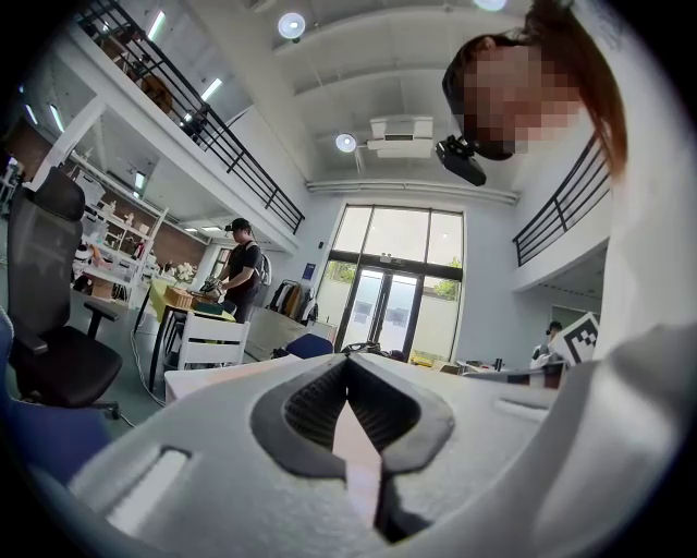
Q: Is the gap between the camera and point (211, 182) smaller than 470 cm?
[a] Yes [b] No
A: [a]
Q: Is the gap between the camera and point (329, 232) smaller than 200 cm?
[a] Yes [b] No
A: [b]
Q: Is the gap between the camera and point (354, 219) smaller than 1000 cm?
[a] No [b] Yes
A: [b]
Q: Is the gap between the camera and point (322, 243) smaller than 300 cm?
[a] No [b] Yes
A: [a]
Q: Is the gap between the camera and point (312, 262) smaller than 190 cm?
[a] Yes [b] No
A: [b]
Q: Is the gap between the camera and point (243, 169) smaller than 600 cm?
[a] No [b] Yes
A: [b]
